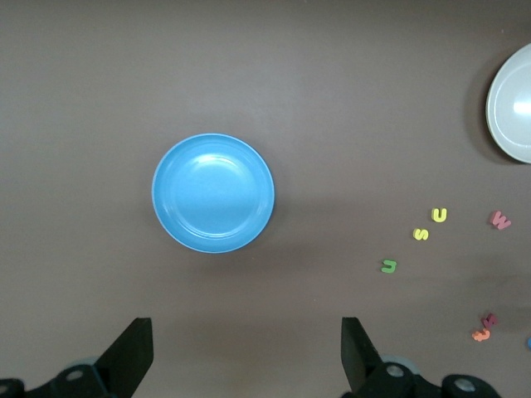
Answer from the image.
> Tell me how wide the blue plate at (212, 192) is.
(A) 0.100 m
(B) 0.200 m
B
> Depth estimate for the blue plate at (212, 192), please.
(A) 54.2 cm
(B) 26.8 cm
A
